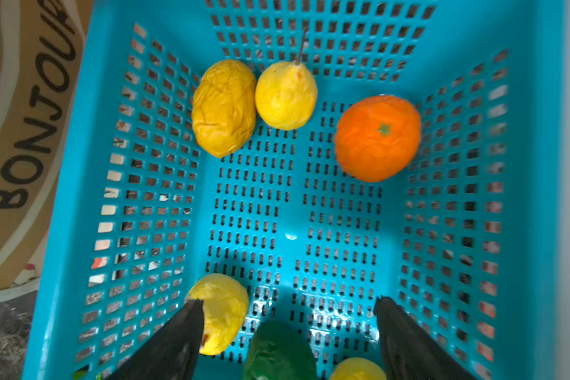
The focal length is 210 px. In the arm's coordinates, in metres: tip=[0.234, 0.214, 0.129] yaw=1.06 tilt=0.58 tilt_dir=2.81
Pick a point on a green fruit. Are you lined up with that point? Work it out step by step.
Green fruit: pixel (279, 351)
Spot straight below the gripper: (301, 255)
Error right in the image ≈ -0.014 m
Error up in the image ≈ -0.055 m
Image right, in the arm's axes = (cos(yaw), sin(yaw)) = (cos(1.06), sin(1.06)) = (0.489, 0.872)
Image up, in the arm's axes = (-sin(yaw), cos(yaw)) = (-0.872, 0.489)
Move = error right × image right + error up × image up = -0.014 × (0.489, 0.872) + (-0.055) × (-0.872, 0.489) = (0.041, -0.039) m
Goal = tip + move = (0.234, 0.214) + (0.041, -0.039) = (0.275, 0.175) m
Distance to move = √(0.041² + (-0.039)²) = 0.057 m
Lined up (within 0.02 m)? 0.057 ≥ 0.02, so no
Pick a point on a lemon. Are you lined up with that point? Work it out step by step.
Lemon: pixel (221, 313)
Spot straight below the gripper: (301, 255)
Error right in the image ≈ -0.059 m
Error up in the image ≈ -0.032 m
Image right, in the arm's axes = (cos(yaw), sin(yaw)) = (cos(1.06), sin(1.06)) = (0.489, 0.872)
Image up, in the arm's axes = (-sin(yaw), cos(yaw)) = (-0.872, 0.489)
Move = error right × image right + error up × image up = -0.059 × (0.489, 0.872) + (-0.032) × (-0.872, 0.489) = (-0.001, -0.067) m
Goal = tip + move = (0.234, 0.214) + (-0.001, -0.067) = (0.233, 0.147) m
Distance to move = √((-0.001)² + (-0.067)²) = 0.067 m
Lined up (within 0.02 m)? 0.067 ≥ 0.02, so no
